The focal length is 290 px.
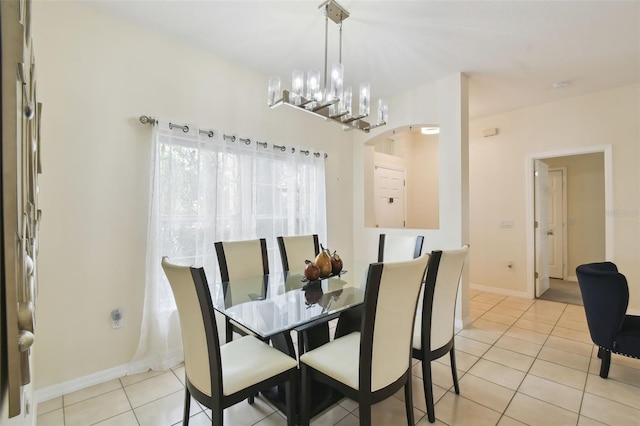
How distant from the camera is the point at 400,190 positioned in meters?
5.41

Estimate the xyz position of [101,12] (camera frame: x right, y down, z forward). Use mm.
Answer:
(-1687, -1548, 2260)

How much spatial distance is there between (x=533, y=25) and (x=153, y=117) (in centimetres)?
326

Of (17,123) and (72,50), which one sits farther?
(72,50)

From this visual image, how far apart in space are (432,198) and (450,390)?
401 centimetres

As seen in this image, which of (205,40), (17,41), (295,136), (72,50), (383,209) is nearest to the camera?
(17,41)

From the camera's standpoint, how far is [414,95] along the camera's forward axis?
3.68 metres

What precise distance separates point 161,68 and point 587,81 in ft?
15.3

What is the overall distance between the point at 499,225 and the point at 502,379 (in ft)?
9.62

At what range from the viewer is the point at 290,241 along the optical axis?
2.90 metres

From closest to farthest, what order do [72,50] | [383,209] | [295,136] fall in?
[72,50] < [295,136] < [383,209]

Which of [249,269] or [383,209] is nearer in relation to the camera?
[249,269]

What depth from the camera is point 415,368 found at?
2418 mm

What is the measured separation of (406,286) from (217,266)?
193 centimetres

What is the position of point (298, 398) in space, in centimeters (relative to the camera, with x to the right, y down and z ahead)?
(-13, 110, 174)

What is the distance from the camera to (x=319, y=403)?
5.89 ft

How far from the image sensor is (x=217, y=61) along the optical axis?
2.92 metres

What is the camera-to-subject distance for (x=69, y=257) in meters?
2.11

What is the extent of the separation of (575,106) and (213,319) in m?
5.08

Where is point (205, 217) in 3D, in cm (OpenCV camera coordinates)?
(-105, 4, 269)

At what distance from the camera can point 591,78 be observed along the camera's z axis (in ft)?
11.1

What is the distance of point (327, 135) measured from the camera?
3.99 metres
